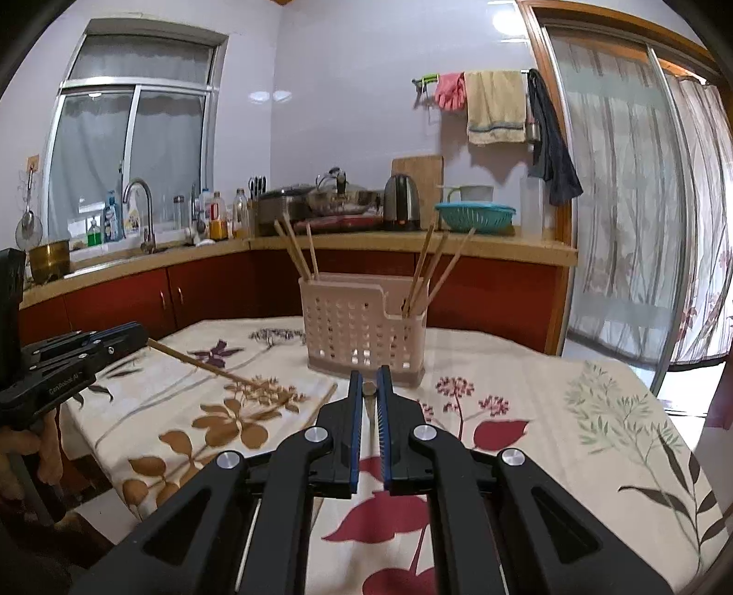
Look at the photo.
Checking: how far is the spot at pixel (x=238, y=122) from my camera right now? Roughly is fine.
The spot at pixel (x=238, y=122) sits about 147 cm away.

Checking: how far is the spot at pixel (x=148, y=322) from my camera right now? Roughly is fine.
The spot at pixel (x=148, y=322) sits about 76 cm away.

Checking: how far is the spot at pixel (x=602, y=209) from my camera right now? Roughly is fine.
The spot at pixel (x=602, y=209) sits about 94 cm away.

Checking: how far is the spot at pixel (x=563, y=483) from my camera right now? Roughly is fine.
The spot at pixel (x=563, y=483) sits about 18 cm away.

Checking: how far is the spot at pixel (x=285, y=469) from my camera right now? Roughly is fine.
The spot at pixel (x=285, y=469) sits about 6 cm away.

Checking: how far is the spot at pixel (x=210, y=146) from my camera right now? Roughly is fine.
The spot at pixel (x=210, y=146) sits about 139 cm away.

